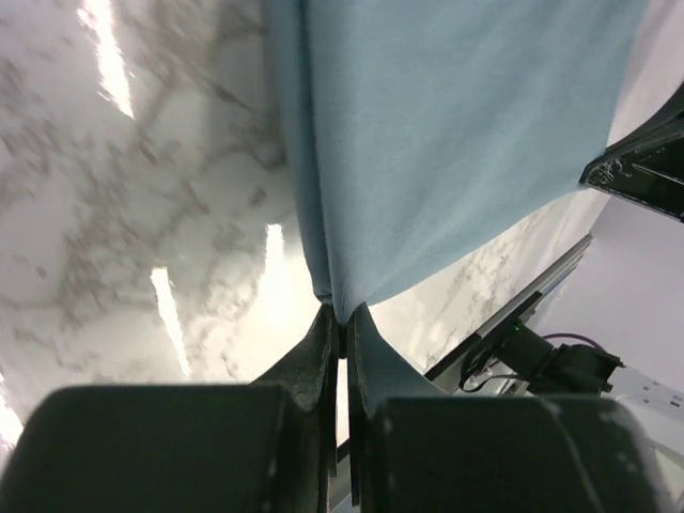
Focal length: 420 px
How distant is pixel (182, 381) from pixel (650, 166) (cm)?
31.2 cm
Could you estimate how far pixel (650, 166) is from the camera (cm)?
27.8 cm
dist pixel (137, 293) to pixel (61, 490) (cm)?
11.0 cm
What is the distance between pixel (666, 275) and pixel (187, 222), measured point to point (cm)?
82.1 cm
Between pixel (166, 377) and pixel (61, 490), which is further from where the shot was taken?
Pixel (166, 377)
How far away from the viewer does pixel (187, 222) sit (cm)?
12.8 cm
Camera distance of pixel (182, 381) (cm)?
16.8 cm
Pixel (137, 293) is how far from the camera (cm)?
12.9 cm
